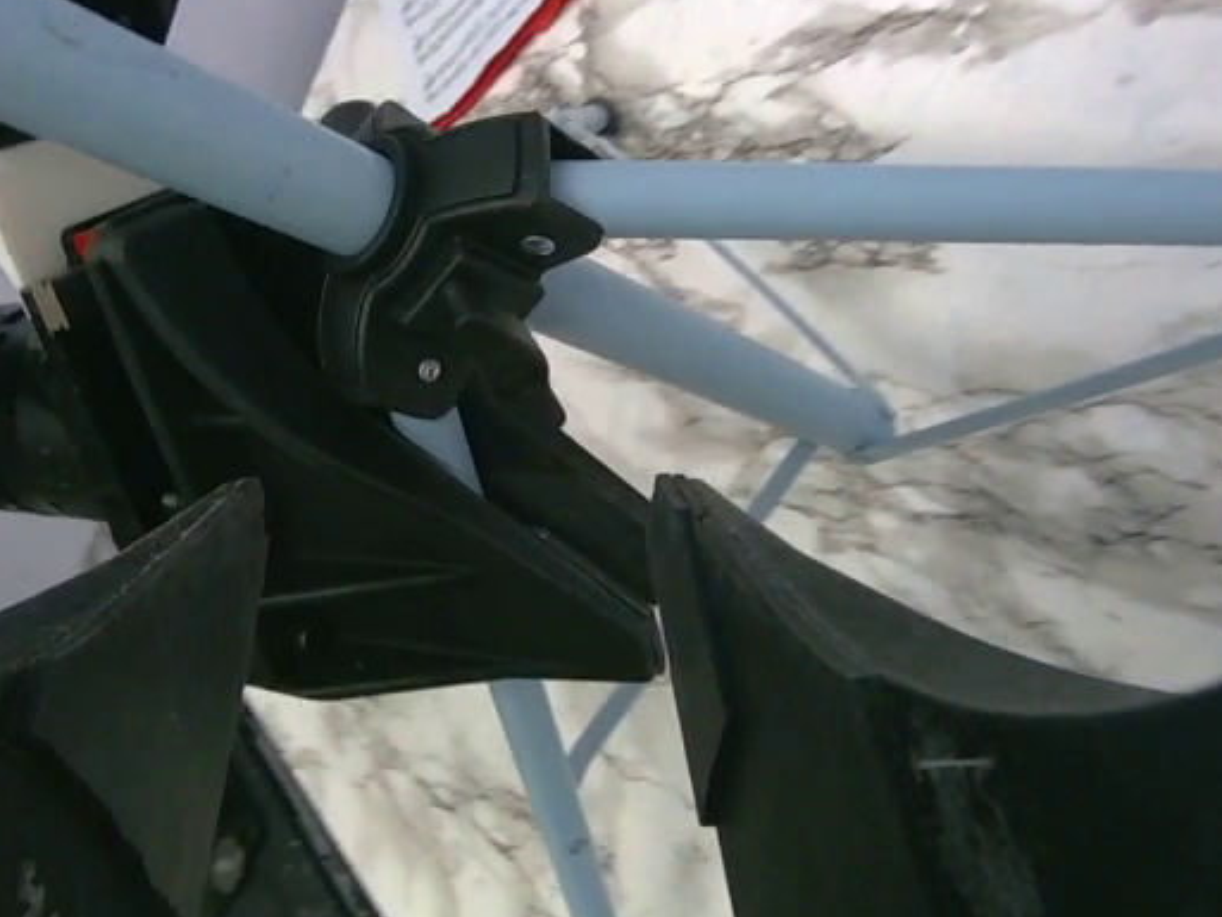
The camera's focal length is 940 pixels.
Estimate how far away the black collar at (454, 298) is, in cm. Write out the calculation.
Real span ≈ 5.5 cm
Edges: (425, 418), (498, 117)
Apparent span = √((498 - 425)² + (418 - 117)²) = 310 px
Depth = focal length × real span / apparent span = 940 × 5.5 / 310 = 16.7 cm
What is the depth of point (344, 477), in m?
0.171
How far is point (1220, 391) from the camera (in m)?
0.265
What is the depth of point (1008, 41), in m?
0.336
